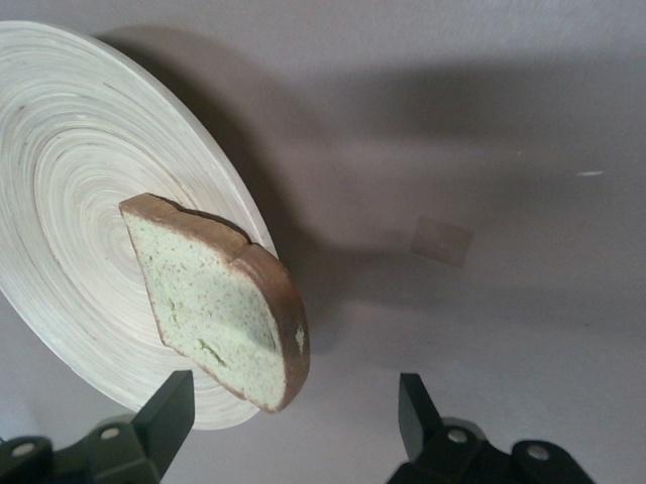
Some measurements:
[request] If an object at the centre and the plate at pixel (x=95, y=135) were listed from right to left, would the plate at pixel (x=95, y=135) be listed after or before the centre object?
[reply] after
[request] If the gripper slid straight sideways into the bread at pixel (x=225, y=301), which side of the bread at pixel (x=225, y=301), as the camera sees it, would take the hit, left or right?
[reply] right
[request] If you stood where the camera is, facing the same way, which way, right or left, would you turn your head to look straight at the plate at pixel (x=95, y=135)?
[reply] left
